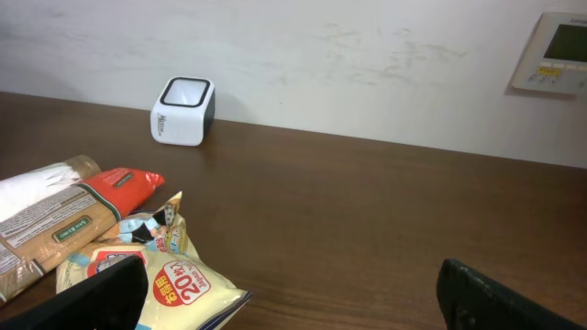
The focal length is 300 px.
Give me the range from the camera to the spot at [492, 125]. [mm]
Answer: 593 millimeters
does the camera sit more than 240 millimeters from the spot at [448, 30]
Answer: yes
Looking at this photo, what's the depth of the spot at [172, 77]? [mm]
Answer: 614 millimeters
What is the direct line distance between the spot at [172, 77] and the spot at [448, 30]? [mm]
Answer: 534 millimeters
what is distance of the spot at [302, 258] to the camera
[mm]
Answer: 323 millimeters
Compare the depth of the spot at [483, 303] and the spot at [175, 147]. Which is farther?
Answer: the spot at [175, 147]
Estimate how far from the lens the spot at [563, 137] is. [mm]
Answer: 590 millimeters
